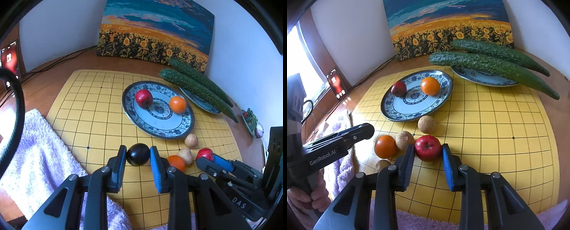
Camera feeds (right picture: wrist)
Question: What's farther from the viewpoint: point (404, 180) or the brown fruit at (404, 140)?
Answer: brown fruit at (404, 140)

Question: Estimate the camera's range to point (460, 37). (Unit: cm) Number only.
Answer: 29.8

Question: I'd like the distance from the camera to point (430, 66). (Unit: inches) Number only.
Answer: 11.2

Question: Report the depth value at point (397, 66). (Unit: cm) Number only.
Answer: 38.1

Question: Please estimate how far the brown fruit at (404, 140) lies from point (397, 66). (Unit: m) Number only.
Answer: 0.352

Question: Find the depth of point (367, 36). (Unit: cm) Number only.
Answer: 35.0

